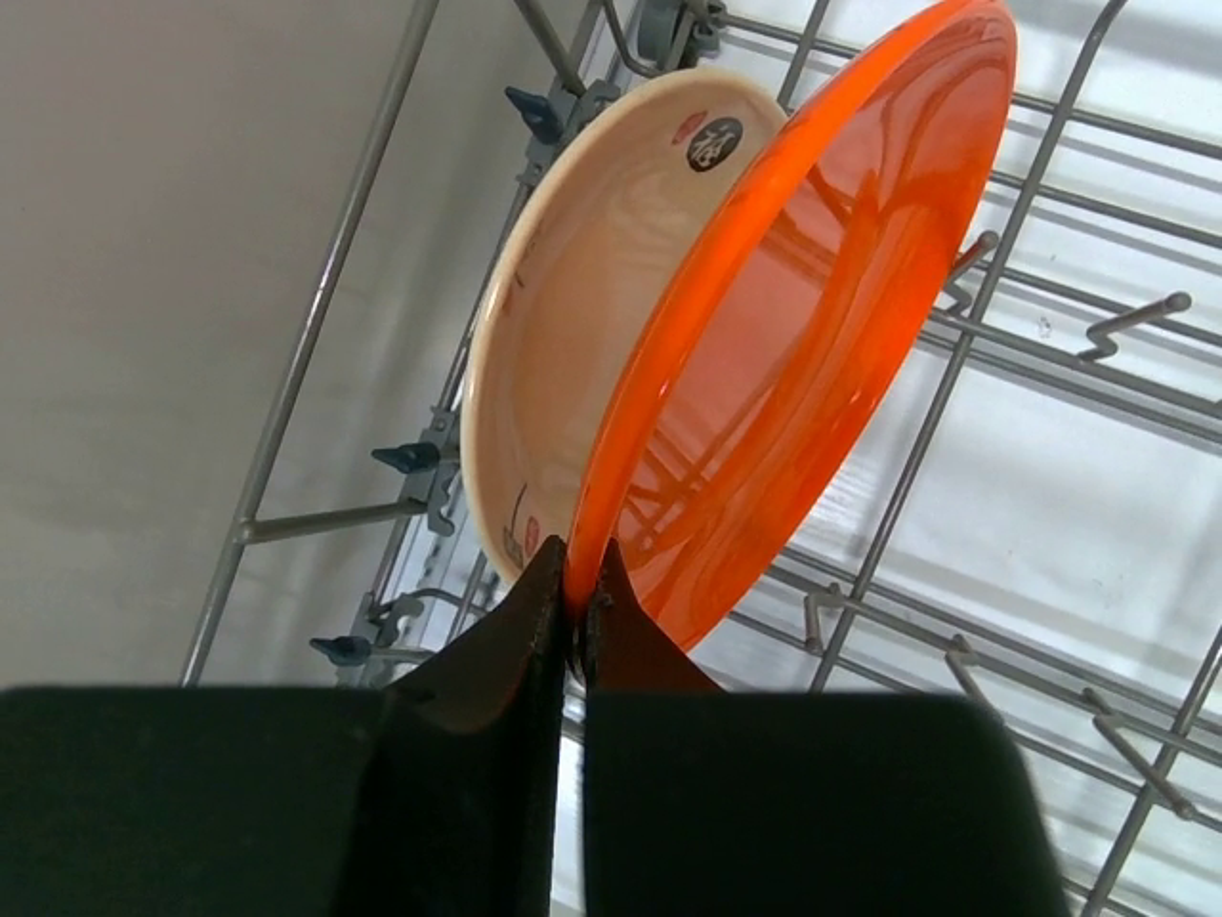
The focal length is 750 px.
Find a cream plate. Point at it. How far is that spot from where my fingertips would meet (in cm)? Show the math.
Where the fingertips would meet: pixel (580, 549), depth ≈ 14.9 cm
Cream plate: pixel (573, 327), depth ≈ 19.1 cm
Ahead = object depth − fingertip depth = 19.1 − 14.9 = 4.2 cm
Right of the fingertips ≈ -0.3 cm
Down from the fingertips ≈ -5.2 cm
Distance = √(ahead² + right² + down²) = √(4.2² + (-0.3)² + (-5.2)²) = 6.7 cm
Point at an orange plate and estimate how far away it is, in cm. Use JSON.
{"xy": [802, 342], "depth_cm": 19.2}
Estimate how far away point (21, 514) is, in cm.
19.7
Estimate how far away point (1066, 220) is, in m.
0.264
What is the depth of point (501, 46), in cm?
27.8
